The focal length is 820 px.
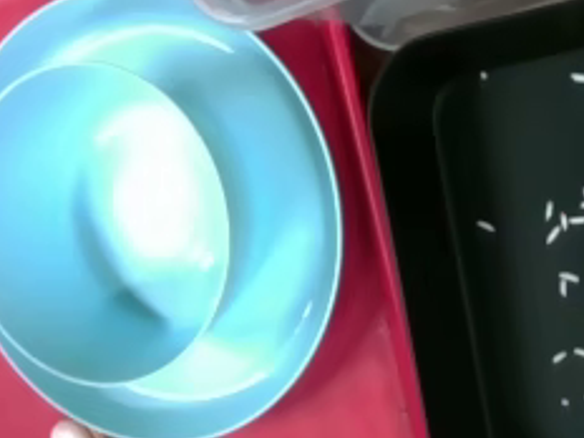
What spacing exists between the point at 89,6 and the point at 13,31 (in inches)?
1.42

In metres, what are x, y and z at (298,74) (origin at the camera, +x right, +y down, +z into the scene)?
(0.004, -0.055, 0.320)

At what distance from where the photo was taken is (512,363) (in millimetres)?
297

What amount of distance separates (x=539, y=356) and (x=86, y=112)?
205mm

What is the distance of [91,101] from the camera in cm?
34.4

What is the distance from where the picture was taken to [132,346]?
1.135ft

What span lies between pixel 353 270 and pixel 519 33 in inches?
4.40

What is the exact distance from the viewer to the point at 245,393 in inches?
13.25

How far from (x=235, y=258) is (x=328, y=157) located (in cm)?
5.0

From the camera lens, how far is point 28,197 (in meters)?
0.357

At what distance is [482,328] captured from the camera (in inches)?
11.83

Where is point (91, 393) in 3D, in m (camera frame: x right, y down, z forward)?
(-0.085, 0.076, 0.369)

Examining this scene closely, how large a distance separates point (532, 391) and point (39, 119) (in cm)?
21.8

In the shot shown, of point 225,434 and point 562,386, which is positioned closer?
point 562,386

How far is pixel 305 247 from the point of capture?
1.037 feet

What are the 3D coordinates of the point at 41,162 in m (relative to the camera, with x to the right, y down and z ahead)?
(-0.100, -0.022, 0.356)

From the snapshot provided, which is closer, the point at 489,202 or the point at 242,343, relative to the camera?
the point at 489,202

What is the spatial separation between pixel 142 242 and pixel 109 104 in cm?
5.8

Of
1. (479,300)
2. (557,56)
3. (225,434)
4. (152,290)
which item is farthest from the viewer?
(152,290)

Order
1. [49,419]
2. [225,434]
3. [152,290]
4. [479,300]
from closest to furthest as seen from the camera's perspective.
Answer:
[479,300] → [225,434] → [152,290] → [49,419]

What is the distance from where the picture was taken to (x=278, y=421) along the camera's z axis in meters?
0.345

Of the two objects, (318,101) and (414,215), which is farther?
(318,101)

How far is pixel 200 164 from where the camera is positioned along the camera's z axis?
0.342m
